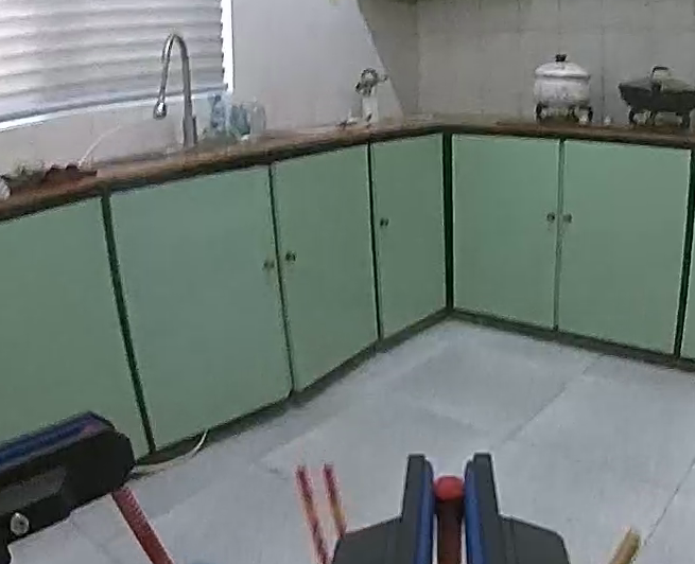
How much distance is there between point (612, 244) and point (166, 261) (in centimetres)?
137.5

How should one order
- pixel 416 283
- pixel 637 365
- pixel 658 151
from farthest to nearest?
pixel 416 283
pixel 637 365
pixel 658 151

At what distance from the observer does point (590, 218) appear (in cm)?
202.9

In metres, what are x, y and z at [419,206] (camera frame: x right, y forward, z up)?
(0.252, 2.294, 0.269)

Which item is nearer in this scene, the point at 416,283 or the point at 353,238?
the point at 353,238

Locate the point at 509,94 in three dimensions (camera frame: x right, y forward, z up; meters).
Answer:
(0.674, 2.653, 0.807)

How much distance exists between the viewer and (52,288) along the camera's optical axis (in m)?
1.38

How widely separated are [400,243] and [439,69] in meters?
1.08

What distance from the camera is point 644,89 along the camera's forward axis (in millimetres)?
1957

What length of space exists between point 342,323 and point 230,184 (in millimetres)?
621

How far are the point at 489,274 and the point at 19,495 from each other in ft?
7.60

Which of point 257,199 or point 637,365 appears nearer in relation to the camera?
point 257,199

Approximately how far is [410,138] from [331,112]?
0.54 metres

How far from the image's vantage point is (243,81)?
7.534ft

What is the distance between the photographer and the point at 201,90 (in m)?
2.19

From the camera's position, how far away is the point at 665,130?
1880 mm

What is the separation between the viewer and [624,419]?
5.544 ft

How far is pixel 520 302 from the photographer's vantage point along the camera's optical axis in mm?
2315

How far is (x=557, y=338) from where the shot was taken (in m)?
2.27

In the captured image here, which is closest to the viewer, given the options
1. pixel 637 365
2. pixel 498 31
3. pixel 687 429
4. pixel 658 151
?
pixel 687 429

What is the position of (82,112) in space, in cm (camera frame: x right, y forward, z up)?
(-83.6, 187.2, 52.5)

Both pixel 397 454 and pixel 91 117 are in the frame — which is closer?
pixel 397 454

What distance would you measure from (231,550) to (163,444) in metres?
0.42
